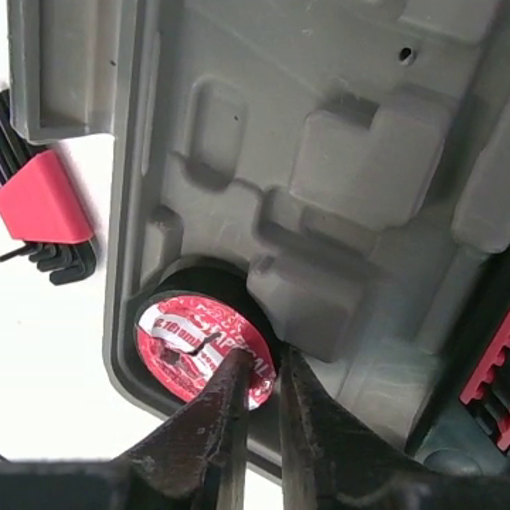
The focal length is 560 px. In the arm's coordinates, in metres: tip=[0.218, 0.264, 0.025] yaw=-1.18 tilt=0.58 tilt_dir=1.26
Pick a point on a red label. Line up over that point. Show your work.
Red label: pixel (186, 333)
Spot straight below the gripper: (263, 359)
Error right in the image ≈ -0.020 m
Error up in the image ≈ 0.006 m
Image right, in the arm's axes = (cos(yaw), sin(yaw)) = (cos(-1.18), sin(-1.18)) = (0.381, -0.925)
Image up, in the arm's axes = (-sin(yaw), cos(yaw)) = (0.925, 0.381)
Move = error right * image right + error up * image up = -0.020 * (0.381, -0.925) + 0.006 * (0.925, 0.381) = (-0.002, 0.021) m
New position = tip + move = (0.218, 0.264) + (-0.002, 0.021) = (0.216, 0.285) m
Length of the move = sqrt((-0.002)^2 + 0.021^2) = 0.021 m
Lined up before the move (within 0.02 m)? 0.021 >= 0.02, so no
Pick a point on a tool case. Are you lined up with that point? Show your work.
Tool case: pixel (446, 162)
Spot straight below the gripper: (263, 359)
Error right in the image ≈ 0.039 m
Error up in the image ≈ 0.058 m
Image right, in the arm's axes = (cos(yaw), sin(yaw)) = (cos(-1.18), sin(-1.18)) = (0.381, -0.925)
Image up, in the arm's axes = (-sin(yaw), cos(yaw)) = (0.925, 0.381)
Move = error right * image right + error up * image up = 0.039 * (0.381, -0.925) + 0.058 * (0.925, 0.381) = (0.069, -0.014) m
New position = tip + move = (0.218, 0.264) + (0.069, -0.014) = (0.287, 0.250) m
Length of the move = sqrt(0.069^2 + (-0.014)^2) = 0.070 m
Lined up (within 0.02 m)? 0.070 >= 0.02, so no
